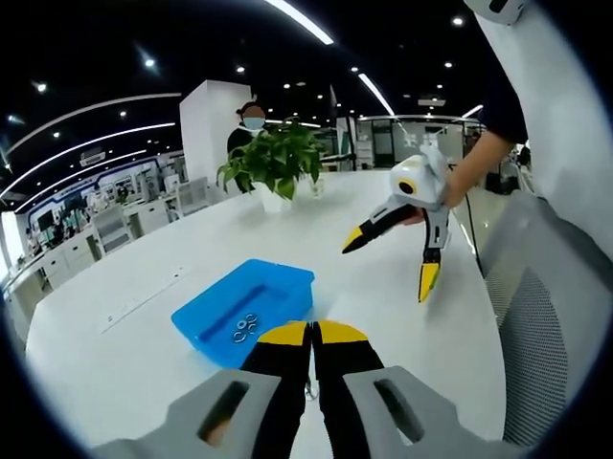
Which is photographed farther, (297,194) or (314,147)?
(297,194)

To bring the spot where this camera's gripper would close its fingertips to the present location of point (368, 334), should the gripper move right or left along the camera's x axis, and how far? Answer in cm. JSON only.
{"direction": "right", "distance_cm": 6.6}

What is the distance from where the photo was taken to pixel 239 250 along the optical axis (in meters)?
0.479

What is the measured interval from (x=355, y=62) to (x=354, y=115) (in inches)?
92.06

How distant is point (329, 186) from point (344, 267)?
32.41 inches

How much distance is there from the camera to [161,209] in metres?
2.022

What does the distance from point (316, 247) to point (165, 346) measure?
1.179ft

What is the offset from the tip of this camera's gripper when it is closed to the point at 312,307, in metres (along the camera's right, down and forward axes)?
(-0.001, 0.052, 0.159)

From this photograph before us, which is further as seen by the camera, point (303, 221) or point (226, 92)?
point (226, 92)

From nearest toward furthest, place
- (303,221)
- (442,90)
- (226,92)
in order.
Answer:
1. (303,221)
2. (226,92)
3. (442,90)

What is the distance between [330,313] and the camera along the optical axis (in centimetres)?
25.8

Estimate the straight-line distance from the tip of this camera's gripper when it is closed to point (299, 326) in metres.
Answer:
0.017

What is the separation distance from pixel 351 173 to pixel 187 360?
5.417ft

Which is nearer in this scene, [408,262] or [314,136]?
[408,262]

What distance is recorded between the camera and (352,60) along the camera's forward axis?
267.7 cm

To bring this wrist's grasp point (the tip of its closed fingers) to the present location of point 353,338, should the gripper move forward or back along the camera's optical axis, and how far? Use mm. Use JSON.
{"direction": "back", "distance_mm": 33}

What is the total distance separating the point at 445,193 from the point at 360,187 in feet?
2.586

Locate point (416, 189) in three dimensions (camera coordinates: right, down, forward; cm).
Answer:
(13.8, -5.2, 23.5)

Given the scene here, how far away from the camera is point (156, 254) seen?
499 millimetres

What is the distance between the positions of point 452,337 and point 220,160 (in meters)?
3.421

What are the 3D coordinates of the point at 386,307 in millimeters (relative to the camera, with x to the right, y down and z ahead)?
(104, 107, 250)

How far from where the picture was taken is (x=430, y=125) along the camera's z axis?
14.269 ft

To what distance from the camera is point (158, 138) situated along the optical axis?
399.1 cm

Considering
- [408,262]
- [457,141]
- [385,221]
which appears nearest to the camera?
[385,221]

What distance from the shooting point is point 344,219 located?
0.598 meters

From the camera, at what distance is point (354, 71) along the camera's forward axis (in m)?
2.985

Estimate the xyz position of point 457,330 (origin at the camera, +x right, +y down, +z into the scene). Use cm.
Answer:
(18.2, 12.5, 17.9)
